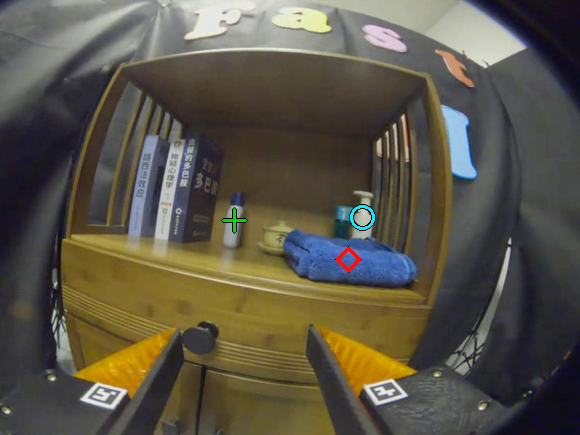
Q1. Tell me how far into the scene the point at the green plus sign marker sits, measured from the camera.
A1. approx. 20.9 inches

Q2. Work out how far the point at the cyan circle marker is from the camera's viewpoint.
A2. approx. 21.1 inches

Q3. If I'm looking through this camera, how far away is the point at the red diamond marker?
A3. approx. 11.8 inches

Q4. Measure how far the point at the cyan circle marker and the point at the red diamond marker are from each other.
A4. approx. 10.2 inches

